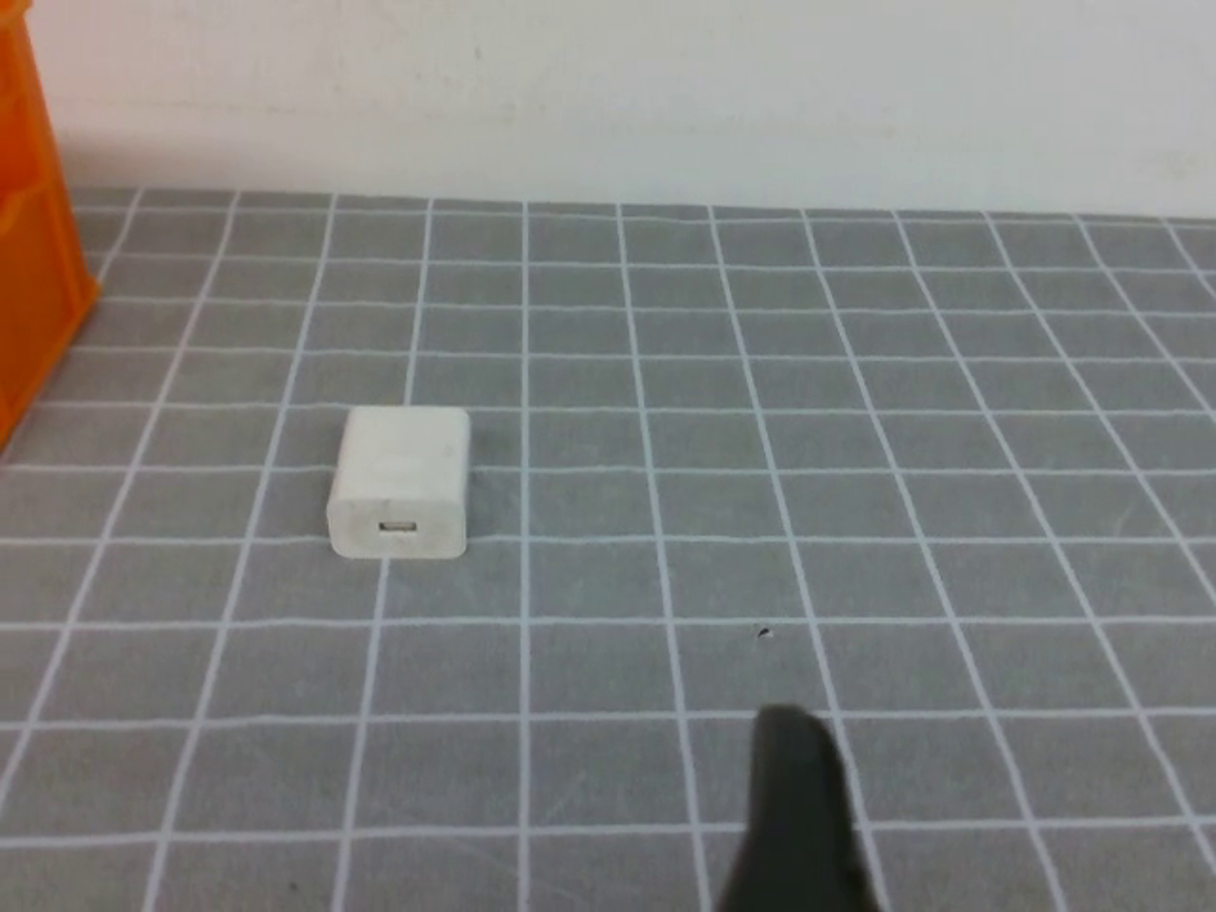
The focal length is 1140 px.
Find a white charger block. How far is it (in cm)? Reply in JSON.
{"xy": [399, 494], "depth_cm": 38.4}
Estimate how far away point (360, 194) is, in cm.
58.7
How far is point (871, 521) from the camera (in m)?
0.423
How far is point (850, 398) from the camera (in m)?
0.478
